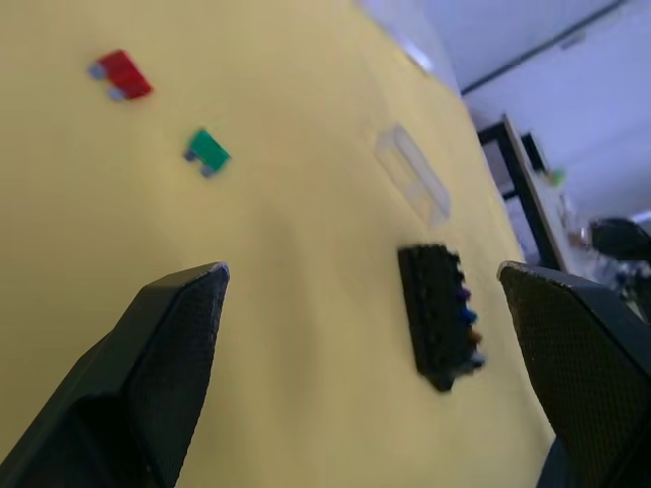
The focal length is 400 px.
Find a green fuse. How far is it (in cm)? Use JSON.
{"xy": [204, 149], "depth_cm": 17.3}
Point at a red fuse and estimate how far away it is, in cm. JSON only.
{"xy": [116, 66], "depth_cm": 15.3}
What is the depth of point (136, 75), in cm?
15.6
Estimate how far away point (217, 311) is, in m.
0.094
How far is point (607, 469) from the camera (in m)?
0.063
